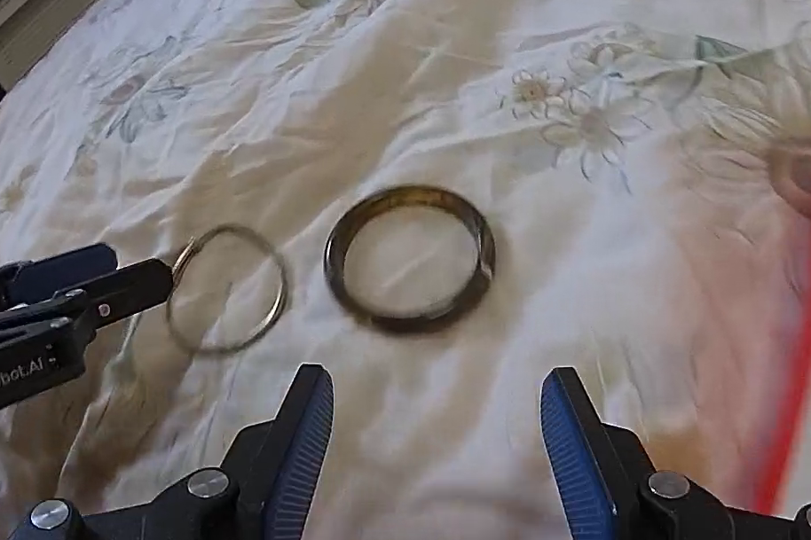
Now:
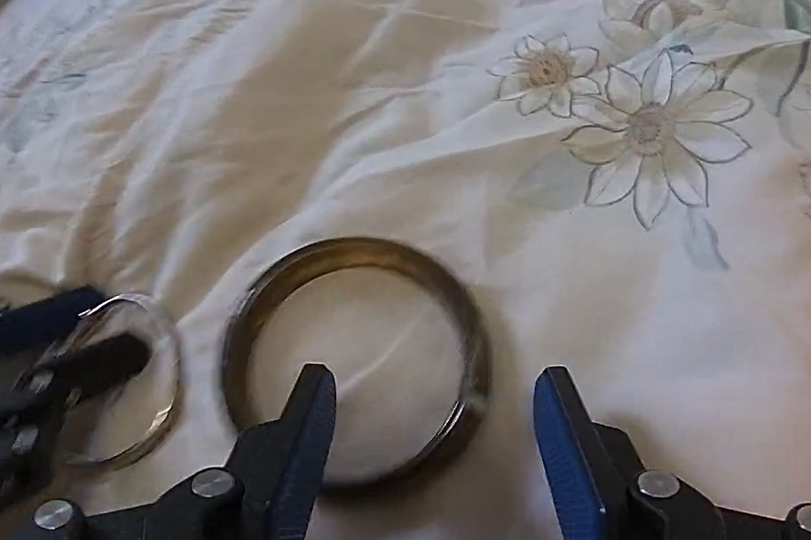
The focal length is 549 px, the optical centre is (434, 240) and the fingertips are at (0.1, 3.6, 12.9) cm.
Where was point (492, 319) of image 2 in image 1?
[496, 229]
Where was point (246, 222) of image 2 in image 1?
[334, 180]
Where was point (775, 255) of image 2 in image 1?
[659, 184]
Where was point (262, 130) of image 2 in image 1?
[344, 124]
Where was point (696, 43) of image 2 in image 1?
[625, 71]
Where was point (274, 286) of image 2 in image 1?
[359, 216]
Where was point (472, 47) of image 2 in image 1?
[485, 77]
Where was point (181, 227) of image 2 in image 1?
[286, 184]
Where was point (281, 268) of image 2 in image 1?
[364, 205]
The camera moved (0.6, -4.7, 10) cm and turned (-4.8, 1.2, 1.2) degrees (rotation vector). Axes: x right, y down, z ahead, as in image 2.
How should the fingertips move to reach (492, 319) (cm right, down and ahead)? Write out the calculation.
Same point in image 1: (496, 229)
Lens distortion: small
With the camera's turn undone = (496, 229) rotated by (4.8, -1.2, -1.2) degrees = (484, 182)
Parallax in y = 182 − 319 = -137 px
Pixels from centre = 182 − 240 = -58 px
Depth = (focal length × move down − pixels from centre × move ahead) ÷ parallax = (549 × (-4.7) − (-58) × 10) ÷ (-137) = (-2580.3 − (-580)) ÷ (-137) = -2000.3 ÷ (-137) = 14.6 cm
Right of the camera = (x − centre x) × depth ÷ focal length = (492 − 434) × 14.6 ÷ 549 = 1.5 cm
Down from the camera = (y − centre y) × depth ÷ focal length = (319 − 240) × 14.6 ÷ 549 = 2.1 cm
Offset = (right, down, depth) − fingertips = (1.5, 2.1, 14.6) − (0.1, 3.6, 12.9) = (1.4, -1.5, 1.7) cm
If I closed now, would that point be between the fingertips? no
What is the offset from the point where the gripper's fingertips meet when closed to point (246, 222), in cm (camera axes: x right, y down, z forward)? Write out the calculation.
Same point in image 1: (334, 180)
Lens distortion: small
With the camera's turn undone = (334, 180) rotated by (4.8, -1.2, -1.2) degrees = (319, 135)
Parallax in y = 135 − 222 = -87 px
Pixels from centre = 135 − 240 = -105 px
Depth = (focal length × move down − pixels from centre × move ahead) ÷ parallax = (549 × (-4.7) − (-105) × 10) ÷ (-87) = (-2580.3 − (-1050)) ÷ (-87) = -1530.3 ÷ (-87) = 17.6 cm
Right of the camera ≈ -6.3 cm
Down from the camera ≈ -0.6 cm
Offset = (right, down, depth) − fingertips = (-6.3, -0.6, 17.6) − (0.1, 3.6, 12.9) = (-6.4, -4.2, 4.7) cm
If I closed now, would that point be between the fingertips? no
